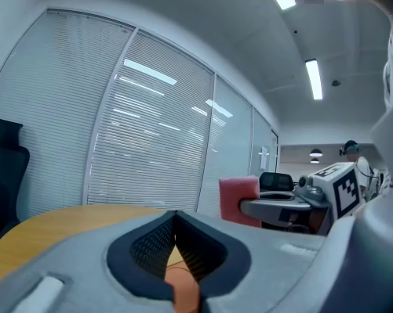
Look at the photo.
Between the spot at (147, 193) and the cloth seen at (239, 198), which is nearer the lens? The cloth seen at (239, 198)
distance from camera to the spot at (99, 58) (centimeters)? 61.9 centimeters
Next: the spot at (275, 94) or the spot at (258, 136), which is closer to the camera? The spot at (258, 136)
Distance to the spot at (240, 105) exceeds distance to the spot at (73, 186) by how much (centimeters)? 139.8 centimeters
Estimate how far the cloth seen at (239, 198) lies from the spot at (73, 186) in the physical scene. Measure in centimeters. 106.0 centimeters
